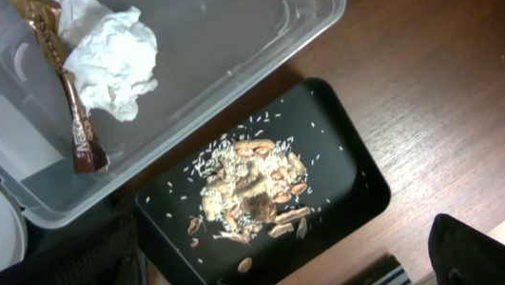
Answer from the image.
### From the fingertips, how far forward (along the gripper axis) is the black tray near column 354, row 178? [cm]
25.8 centimeters

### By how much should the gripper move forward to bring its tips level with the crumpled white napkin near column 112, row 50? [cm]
20.4 centimeters

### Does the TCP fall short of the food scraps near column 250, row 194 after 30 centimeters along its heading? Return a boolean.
false

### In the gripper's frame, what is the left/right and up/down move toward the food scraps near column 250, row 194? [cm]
left: 3.8 centimeters, down: 17.3 centimeters

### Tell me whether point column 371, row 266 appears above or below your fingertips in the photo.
below

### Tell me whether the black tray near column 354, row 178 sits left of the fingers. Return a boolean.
false

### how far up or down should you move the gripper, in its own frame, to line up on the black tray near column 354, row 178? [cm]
down: 16.9 centimeters

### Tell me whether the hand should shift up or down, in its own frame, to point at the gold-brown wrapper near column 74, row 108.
down

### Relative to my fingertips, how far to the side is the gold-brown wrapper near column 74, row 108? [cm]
left: 19.6 centimeters

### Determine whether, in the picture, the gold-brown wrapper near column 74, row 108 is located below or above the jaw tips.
above

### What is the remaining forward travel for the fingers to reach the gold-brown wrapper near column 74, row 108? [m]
0.193 meters

